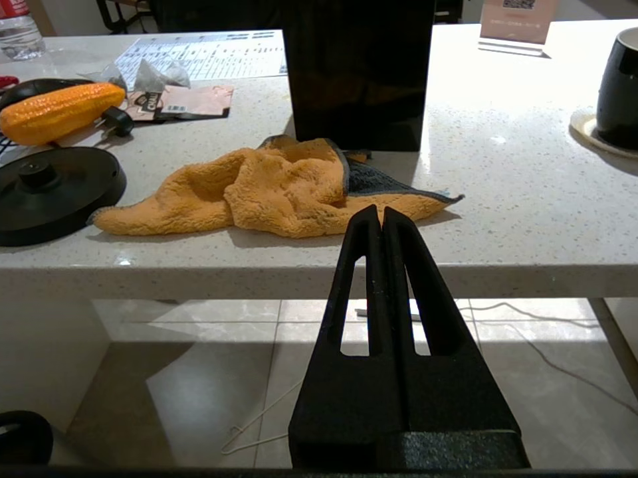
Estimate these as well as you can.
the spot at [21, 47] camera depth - 73 cm.
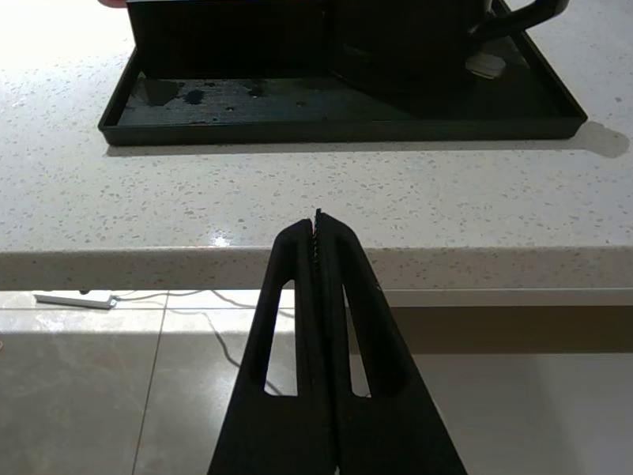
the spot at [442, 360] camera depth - 55 cm.
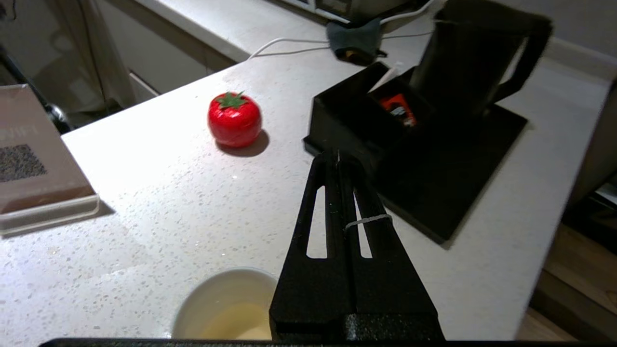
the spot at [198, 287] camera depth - 23 cm.
